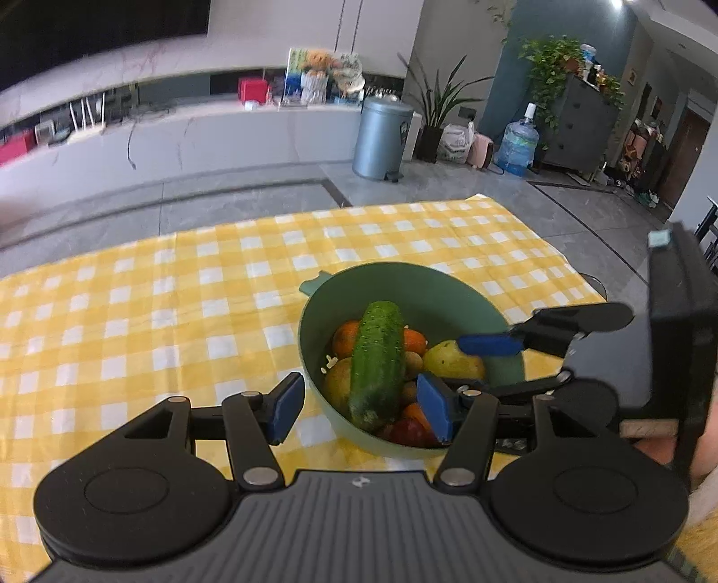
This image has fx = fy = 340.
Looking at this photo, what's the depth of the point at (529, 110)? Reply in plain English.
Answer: 6.3 feet.
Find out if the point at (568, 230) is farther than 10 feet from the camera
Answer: no
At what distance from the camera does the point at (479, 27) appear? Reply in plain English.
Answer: Roughly 5.1 feet from the viewpoint.
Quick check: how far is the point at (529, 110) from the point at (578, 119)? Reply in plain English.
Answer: Looks like 2.2 feet.
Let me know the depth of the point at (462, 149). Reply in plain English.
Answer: Estimated at 6.4 feet.
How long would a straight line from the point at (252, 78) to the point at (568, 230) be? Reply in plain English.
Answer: Roughly 6.5 feet in a straight line.
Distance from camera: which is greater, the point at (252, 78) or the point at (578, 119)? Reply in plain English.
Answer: It would be the point at (578, 119).
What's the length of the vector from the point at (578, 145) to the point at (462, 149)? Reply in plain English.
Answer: About 4.7 feet.
